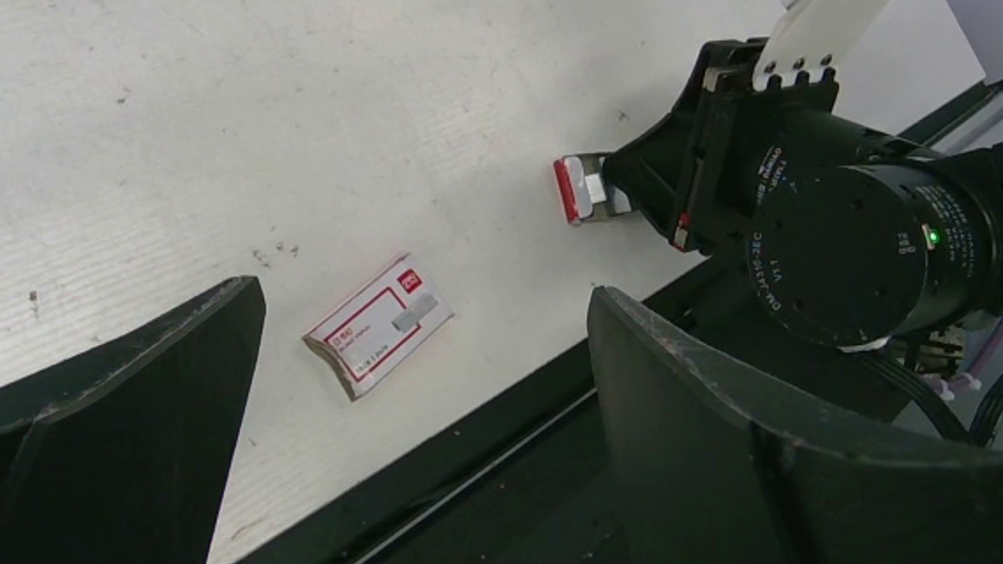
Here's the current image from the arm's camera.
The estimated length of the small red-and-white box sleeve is 0.063 m.
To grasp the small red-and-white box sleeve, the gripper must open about 0.040 m.
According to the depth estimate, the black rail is 0.355 m from the camera.
